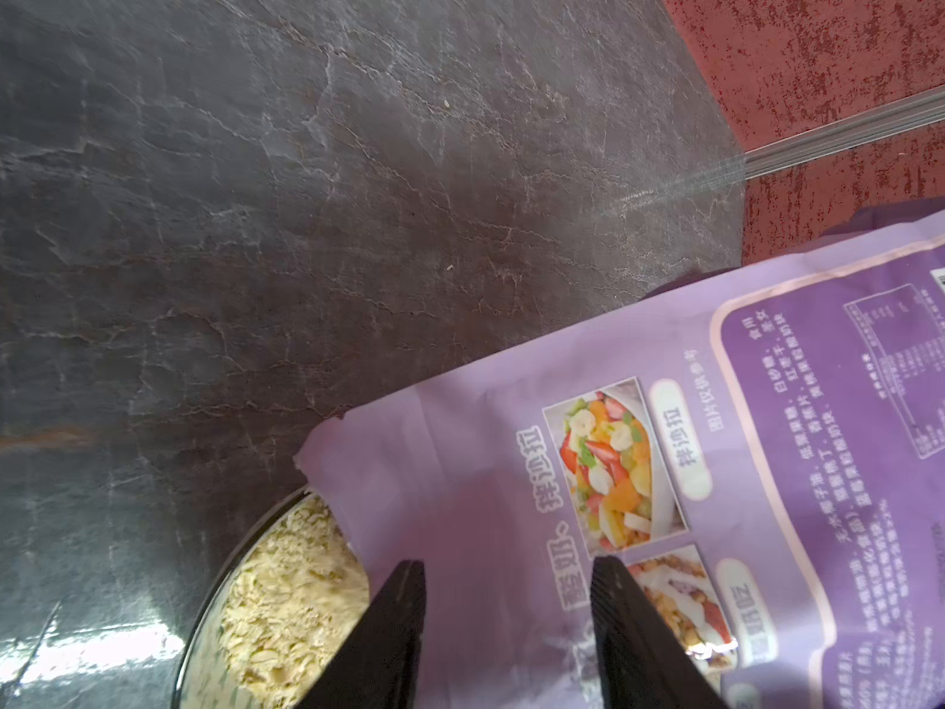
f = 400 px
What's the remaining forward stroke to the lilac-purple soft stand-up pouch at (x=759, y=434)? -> Approx. 2.1 cm
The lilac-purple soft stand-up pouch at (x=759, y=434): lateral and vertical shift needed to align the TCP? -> Right by 6.5 cm / up by 2.3 cm
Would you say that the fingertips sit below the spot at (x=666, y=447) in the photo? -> Yes
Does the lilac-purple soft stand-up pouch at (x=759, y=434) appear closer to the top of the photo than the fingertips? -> Yes
